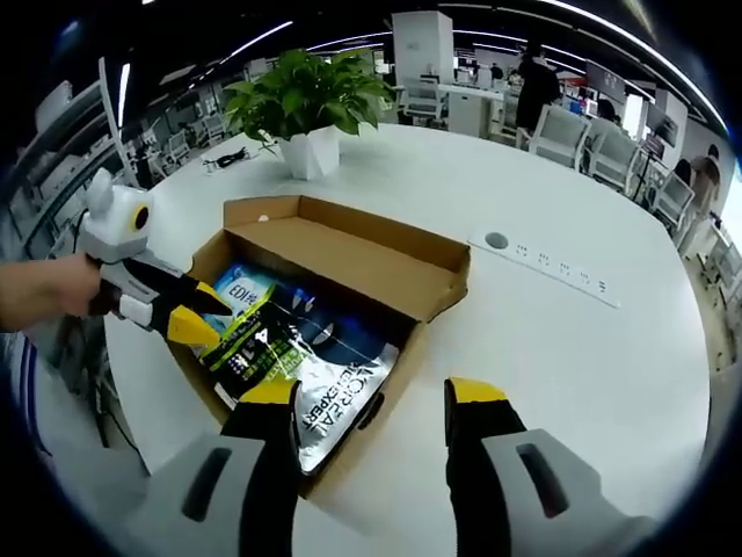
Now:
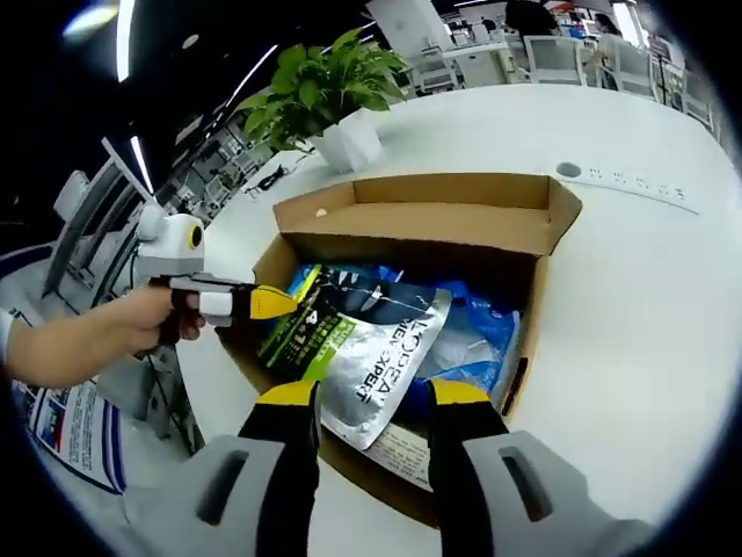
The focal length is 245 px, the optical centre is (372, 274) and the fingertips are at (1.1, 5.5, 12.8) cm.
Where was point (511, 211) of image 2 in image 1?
[425, 267]
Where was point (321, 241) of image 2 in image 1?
[256, 250]
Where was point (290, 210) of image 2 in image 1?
[237, 209]
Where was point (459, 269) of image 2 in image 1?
[359, 309]
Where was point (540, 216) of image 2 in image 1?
[447, 279]
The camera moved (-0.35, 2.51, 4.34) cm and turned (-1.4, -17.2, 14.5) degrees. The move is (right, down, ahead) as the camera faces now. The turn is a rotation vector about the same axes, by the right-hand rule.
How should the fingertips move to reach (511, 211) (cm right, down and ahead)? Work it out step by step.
Same point in image 1: (425, 267)
Lens distortion: too large to triangulate
Depth ≈ 22.5 cm
Right of the camera ≈ 14.9 cm
Down from the camera ≈ -6.7 cm
From the fingertips = (right, down, depth) − fingertips = (14.9, -6.7, 22.5) − (1.1, 5.5, 12.8) = (13.8, -12.2, 9.7) cm
Would the fingertips close on that exact spot? no
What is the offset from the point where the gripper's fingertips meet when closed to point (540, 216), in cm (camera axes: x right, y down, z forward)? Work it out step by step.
Same point in image 1: (447, 279)
Lens distortion: too large to triangulate
Depth ≈ 19.4 cm
Right of the camera ≈ 16.5 cm
Down from the camera ≈ -5.7 cm
From the fingertips = (right, down, depth) − fingertips = (16.5, -5.7, 19.4) − (1.1, 5.5, 12.8) = (15.4, -11.2, 6.6) cm
Would the fingertips close on that exact spot? no
